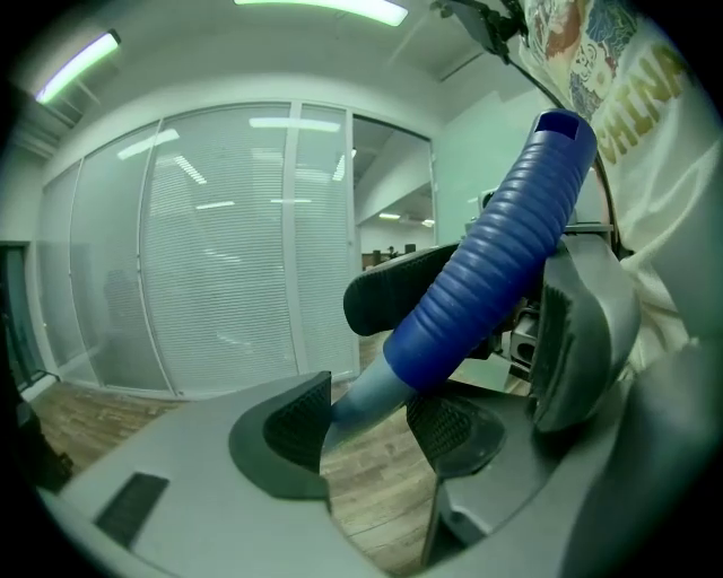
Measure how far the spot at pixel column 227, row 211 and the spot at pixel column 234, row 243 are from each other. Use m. Best guess: 0.240 m.
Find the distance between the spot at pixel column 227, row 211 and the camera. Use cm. Looks like 95.8 cm.
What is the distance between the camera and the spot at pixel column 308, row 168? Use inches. 43.8 in from the camera.
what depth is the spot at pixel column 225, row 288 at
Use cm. Close to 103.1 cm.
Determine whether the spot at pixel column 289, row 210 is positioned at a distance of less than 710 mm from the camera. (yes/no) no
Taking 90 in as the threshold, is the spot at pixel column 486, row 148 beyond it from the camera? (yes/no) no
